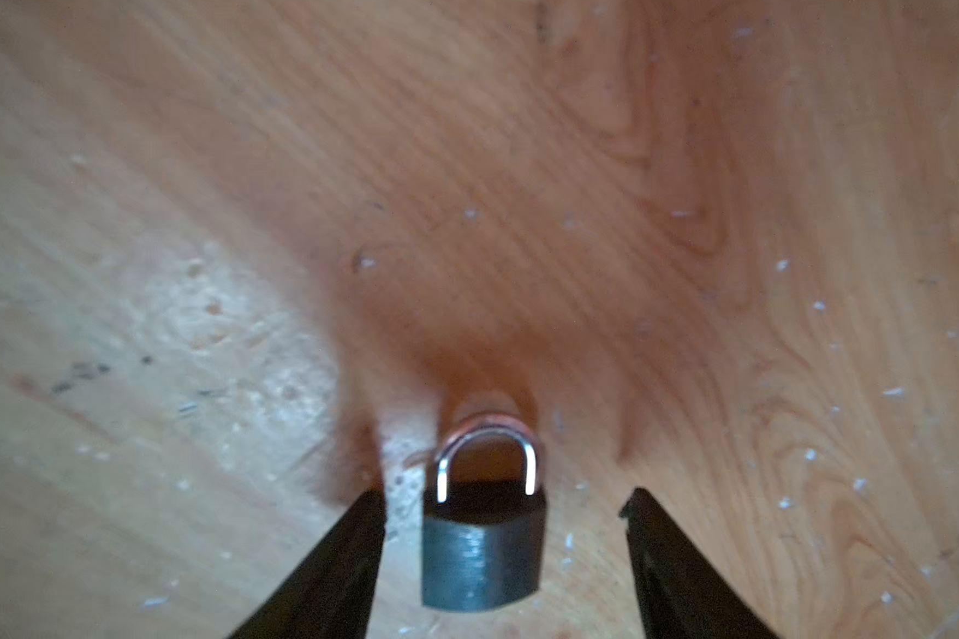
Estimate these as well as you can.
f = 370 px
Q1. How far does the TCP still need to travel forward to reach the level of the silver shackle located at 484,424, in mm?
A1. 7 millimetres

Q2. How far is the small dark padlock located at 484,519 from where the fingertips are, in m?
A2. 0.007 metres

